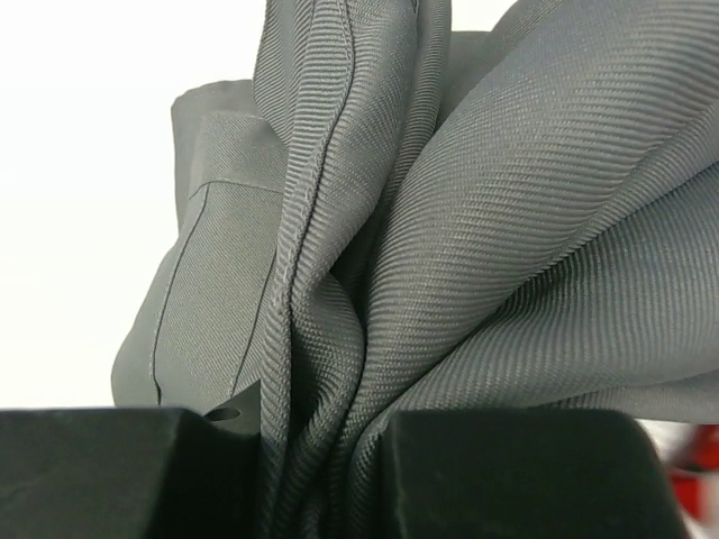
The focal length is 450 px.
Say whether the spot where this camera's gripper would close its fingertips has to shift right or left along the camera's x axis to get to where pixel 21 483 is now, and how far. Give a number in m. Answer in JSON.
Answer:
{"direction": "left", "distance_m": 0.019}

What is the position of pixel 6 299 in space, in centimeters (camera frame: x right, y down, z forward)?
(-25.5, 1.9, 31.4)

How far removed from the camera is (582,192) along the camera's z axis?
0.07m

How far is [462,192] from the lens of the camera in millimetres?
73

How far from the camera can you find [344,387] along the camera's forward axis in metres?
0.07

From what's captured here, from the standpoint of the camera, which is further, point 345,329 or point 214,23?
point 214,23

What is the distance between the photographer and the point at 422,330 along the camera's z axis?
0.243 feet

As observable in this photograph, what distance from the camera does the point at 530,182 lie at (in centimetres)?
6.9

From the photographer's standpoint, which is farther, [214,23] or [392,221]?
[214,23]

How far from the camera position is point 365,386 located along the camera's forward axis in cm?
7.6

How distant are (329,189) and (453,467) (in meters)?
0.06

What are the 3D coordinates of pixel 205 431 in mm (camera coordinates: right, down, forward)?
(-12, 13, 35)

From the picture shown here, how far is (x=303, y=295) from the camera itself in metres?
0.07

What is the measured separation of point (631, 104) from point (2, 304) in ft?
1.28

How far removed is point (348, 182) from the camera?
0.260 ft

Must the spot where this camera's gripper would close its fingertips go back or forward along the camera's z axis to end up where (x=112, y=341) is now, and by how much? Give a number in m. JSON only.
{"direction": "forward", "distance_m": 0.125}

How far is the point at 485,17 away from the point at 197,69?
20.0 cm

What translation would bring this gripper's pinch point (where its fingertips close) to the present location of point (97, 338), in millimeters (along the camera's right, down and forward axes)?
(-163, 23, 130)

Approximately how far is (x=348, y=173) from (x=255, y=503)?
54 mm

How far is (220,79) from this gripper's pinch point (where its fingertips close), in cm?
24.0

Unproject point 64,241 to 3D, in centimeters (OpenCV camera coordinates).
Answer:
(-21.1, -2.2, 31.1)

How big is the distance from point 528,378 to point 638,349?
2.0 centimetres

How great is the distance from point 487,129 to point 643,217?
0.03m

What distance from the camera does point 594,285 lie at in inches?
3.05
